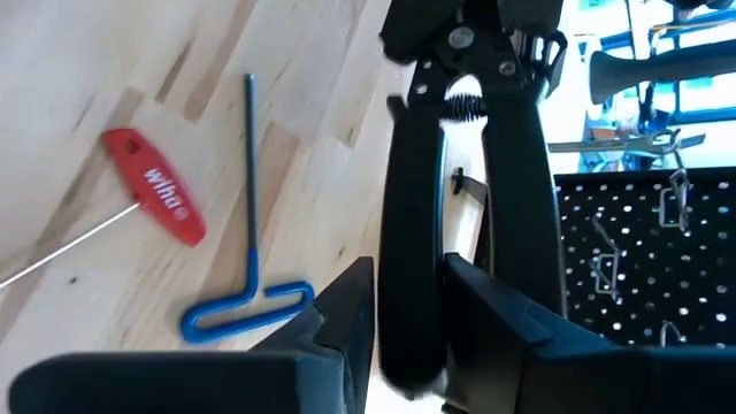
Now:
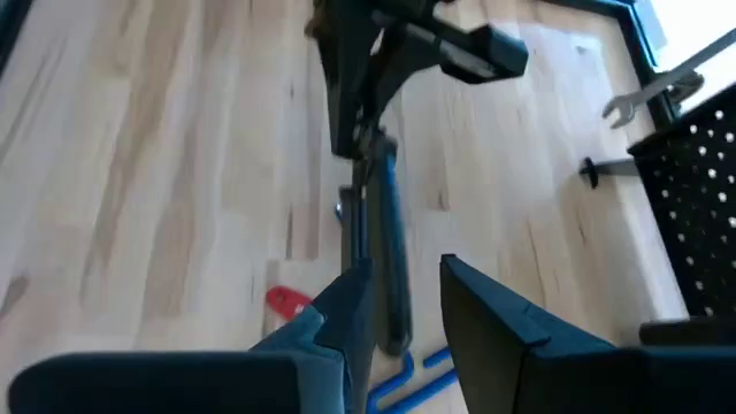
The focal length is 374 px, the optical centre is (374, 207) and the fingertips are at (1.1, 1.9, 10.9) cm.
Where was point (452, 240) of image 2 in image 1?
[341, 181]
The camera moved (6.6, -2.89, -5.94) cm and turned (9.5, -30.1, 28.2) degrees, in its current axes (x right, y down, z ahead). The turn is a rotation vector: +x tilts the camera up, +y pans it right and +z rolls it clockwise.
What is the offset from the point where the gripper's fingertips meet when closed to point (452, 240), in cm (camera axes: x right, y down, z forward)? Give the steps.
In image 1: (341, 181)
Lens distortion: small
Without the rotation = (341, 181) rotated by (-9.5, 30.1, -28.2) degrees = (547, 211)
Disparity in x = 547 - 452 = 95 px
Pixels from centre = 547 - 374 = 173 px
Depth = (focal length * move right - pixels from centre * move ahead) / disparity = (374 * 6.6 - 173 * (-5.94)) / 95 = (2468.4 - (-1027.62)) / 95 = 3496.02 / 95 = 36.8 cm
Right of the camera = (x - centre x) * depth / focal length = (452 - 374) * 36.8 / 374 = 7.7 cm
Down from the camera = (y - centre y) * depth / focal length = (240 - 207) * 36.8 / 374 = 3.2 cm
Offset = (right, down, depth) - fingertips = (7.7, 3.2, 36.8) - (1.1, 1.9, 10.9) = (6.6, 1.3, 25.9) cm
Is that point where the fingertips would close? no
